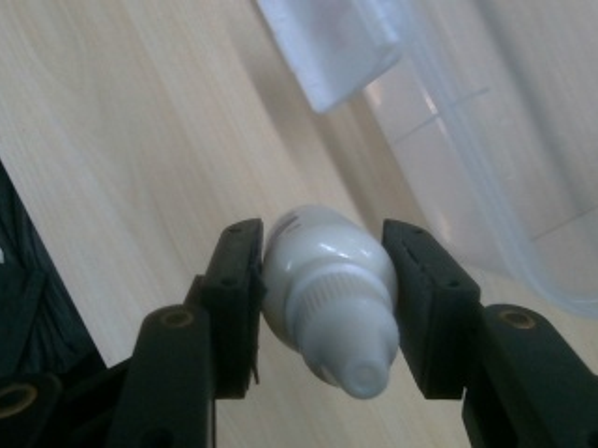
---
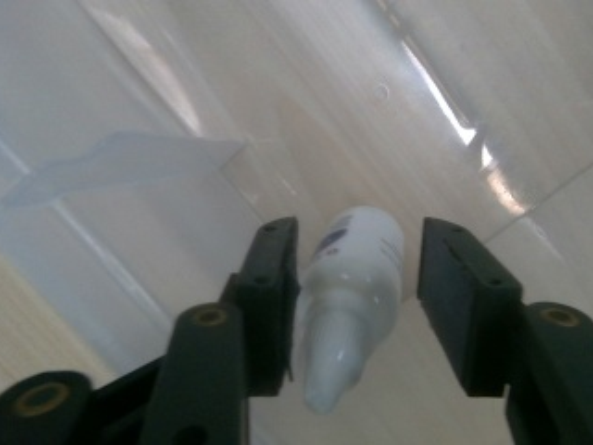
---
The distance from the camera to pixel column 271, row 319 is 7.4 cm.
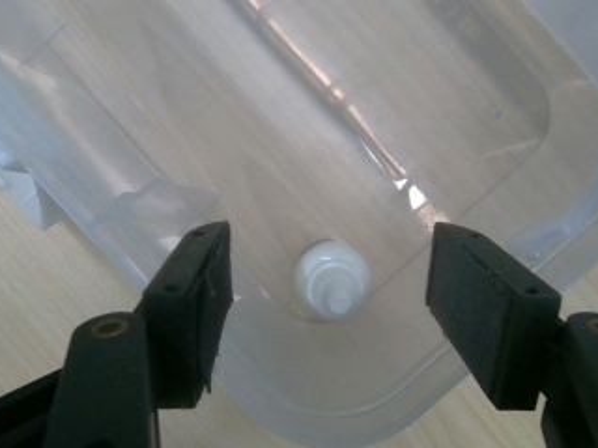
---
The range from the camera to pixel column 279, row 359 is 21.7 cm.
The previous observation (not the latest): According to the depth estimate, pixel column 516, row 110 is 14.9 cm from the camera.
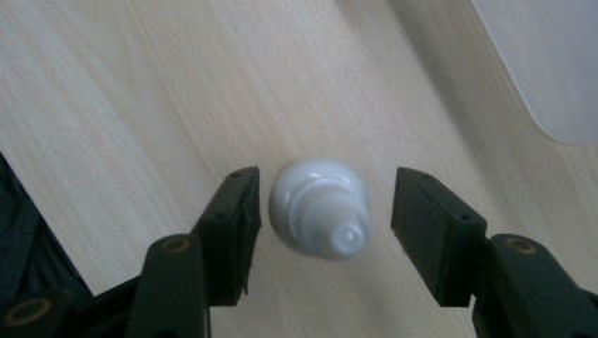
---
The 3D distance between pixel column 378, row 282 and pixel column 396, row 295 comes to 1.1 cm.
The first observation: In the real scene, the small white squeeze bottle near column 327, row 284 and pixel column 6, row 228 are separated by 35.7 cm, point to point.
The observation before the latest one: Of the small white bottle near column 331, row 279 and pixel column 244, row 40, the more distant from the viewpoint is pixel column 244, row 40.
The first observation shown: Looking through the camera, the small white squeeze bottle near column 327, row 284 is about 7.8 cm away.
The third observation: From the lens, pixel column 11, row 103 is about 12.0 cm away.
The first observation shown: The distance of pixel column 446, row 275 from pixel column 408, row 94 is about 19.7 cm.
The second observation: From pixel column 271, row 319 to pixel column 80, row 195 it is 14.0 cm.
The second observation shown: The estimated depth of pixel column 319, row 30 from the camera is 15.3 cm.
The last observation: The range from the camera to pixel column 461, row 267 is 7.2 cm.
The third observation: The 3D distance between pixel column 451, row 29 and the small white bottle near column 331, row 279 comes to 14.9 cm.
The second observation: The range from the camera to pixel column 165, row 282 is 18.2 cm.
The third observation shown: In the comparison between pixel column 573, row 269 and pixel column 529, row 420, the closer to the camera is pixel column 573, row 269.
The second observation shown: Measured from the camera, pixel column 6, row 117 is 17.6 cm away.
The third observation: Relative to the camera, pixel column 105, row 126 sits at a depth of 21.2 cm.
